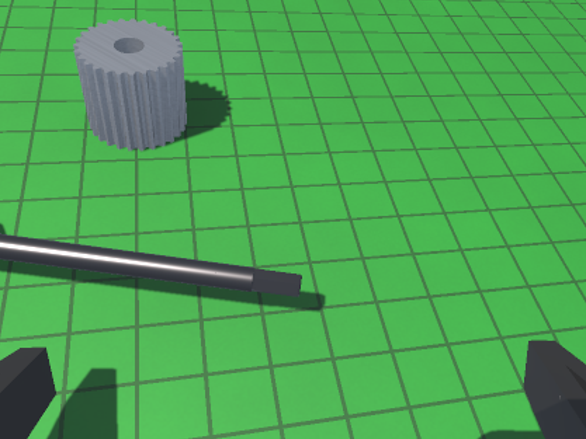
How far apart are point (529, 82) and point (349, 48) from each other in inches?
2.56

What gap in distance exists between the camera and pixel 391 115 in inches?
7.37

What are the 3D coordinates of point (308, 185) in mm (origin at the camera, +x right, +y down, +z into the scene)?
(4, -9, 162)

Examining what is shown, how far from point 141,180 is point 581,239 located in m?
0.118

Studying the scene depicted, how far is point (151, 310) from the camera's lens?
0.131m

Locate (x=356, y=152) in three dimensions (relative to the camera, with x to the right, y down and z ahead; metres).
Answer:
(0.018, -0.020, 0.174)

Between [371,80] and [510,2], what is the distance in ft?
0.313

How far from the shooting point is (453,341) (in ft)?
0.430

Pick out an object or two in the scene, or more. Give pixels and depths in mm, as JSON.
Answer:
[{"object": "gear", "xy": [132, 83], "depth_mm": 150}]

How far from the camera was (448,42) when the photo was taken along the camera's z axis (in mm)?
222

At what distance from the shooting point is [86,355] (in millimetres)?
123

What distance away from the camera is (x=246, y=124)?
178 mm

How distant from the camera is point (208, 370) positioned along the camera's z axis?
4.80 inches

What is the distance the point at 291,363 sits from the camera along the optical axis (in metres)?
0.124
